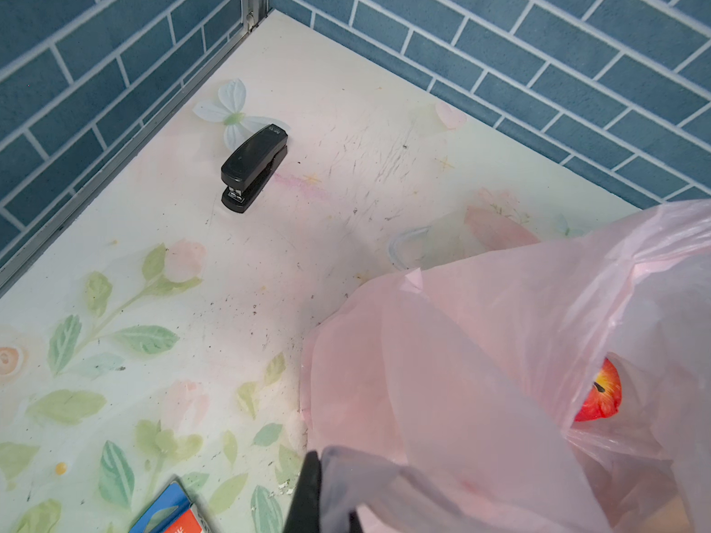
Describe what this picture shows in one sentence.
A black stapler sits on a white surface with a leaf and flower print beside blue brick-patterned walls, with a translucent pink plastic bag holding a red and yellow item on the right and a blue and orange object at the bottom edge.
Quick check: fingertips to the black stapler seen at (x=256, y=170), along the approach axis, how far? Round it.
about 11 inches
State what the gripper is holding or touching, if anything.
The gripper is at the edge of the translucent pink plastic bag and appears to be touching it.
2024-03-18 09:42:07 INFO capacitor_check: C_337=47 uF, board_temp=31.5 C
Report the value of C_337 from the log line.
The value of C_337 is 47 uF.
